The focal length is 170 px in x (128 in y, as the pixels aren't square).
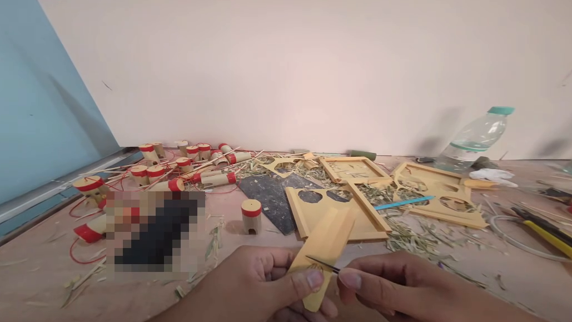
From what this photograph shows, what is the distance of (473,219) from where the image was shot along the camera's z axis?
1.163 ft

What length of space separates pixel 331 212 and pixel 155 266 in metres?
0.255

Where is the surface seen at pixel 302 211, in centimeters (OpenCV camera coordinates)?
(2.6, 11.7, 31.8)

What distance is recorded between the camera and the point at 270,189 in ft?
1.251

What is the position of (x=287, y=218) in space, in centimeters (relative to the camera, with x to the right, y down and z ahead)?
(0.1, 13.3, 31.4)

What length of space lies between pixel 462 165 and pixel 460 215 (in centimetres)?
23.4

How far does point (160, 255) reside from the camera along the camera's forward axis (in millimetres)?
235

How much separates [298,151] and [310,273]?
404 mm

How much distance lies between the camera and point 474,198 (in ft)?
1.383

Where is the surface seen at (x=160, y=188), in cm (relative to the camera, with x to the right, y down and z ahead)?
(-25.7, 7.5, 32.4)

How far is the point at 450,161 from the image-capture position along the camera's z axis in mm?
517

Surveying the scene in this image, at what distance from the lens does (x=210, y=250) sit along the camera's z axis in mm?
250

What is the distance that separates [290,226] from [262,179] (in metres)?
0.157

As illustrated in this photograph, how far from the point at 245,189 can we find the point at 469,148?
53.9 centimetres

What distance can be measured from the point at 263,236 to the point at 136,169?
1.071 feet

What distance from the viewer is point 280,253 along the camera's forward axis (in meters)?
0.188

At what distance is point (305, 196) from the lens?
373mm

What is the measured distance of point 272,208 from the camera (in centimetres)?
33.1
